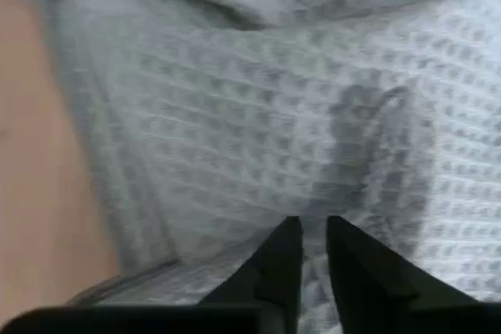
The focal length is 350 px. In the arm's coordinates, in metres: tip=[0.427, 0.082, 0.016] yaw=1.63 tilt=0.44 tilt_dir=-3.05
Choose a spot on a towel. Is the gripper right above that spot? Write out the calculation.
Towel: pixel (310, 196)
Going straight down, the gripper lands at: (308, 223)
Gap right in the image ≈ 0.000 m
Gap up in the image ≈ 0.010 m
Image right, in the arm's axes = (cos(yaw), sin(yaw)) = (cos(1.63), sin(1.63)) = (-0.059, 0.998)
Image up, in the arm's axes = (-sin(yaw), cos(yaw)) = (-0.998, -0.059)
Move = gap right · image right + gap up · image up = 0.000 · (-0.059, 0.998) + 0.010 · (-0.998, -0.059) = (-0.010, -0.001) m
Target = tip + move = (0.427, 0.082) + (-0.010, -0.001) = (0.417, 0.081) m
Length of the move = √((-0.010)² + (-0.001)²) = 0.010 m
Lined up (within 0.02 m)? 0.010 < 0.02, so yes
